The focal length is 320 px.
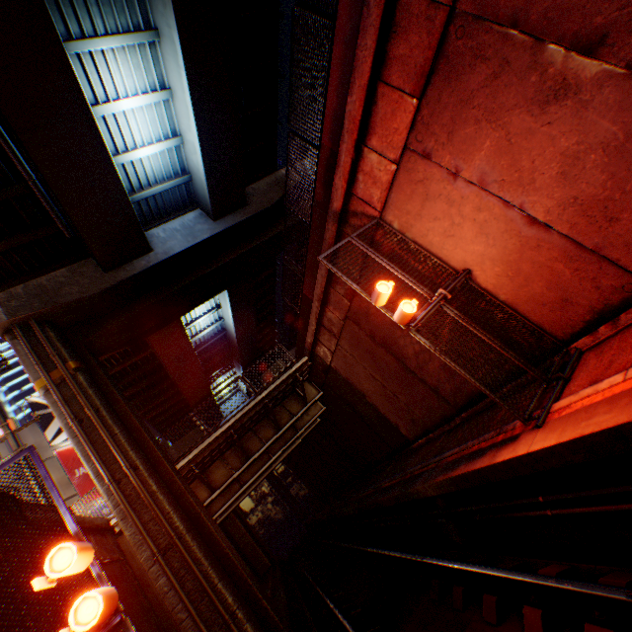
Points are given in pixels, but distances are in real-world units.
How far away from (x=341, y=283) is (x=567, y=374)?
6.30 m

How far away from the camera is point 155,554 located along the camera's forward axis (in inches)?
343

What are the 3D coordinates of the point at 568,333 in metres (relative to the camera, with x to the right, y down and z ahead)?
(4.79, 0.33, 6.00)

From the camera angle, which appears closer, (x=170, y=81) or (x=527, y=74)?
(x=527, y=74)

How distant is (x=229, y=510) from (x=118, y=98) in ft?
61.0

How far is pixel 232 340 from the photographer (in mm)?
27000

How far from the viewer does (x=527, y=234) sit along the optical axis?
5551 mm

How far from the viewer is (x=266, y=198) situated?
1747 cm

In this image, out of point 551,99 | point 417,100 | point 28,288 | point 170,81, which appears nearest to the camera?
point 551,99

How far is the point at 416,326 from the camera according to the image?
19.7ft

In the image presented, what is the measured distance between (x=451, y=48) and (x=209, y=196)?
12354 millimetres

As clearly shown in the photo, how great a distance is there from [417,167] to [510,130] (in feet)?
5.65

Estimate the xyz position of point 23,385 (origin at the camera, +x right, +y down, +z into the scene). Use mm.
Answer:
(-45228, 10754, 48812)

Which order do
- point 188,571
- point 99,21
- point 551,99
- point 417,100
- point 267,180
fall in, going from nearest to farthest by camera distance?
point 551,99, point 417,100, point 188,571, point 99,21, point 267,180

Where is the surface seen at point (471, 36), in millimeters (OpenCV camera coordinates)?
(2269, -4084, 4609)

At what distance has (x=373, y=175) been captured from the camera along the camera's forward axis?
7.09 meters

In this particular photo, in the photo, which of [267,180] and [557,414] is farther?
[267,180]

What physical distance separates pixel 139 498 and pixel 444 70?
42.6ft

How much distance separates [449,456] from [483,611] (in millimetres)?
3171

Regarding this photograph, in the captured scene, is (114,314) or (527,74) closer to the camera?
(527,74)

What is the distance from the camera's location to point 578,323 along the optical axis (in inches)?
227

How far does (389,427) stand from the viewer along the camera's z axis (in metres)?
13.7

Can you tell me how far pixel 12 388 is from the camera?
159ft
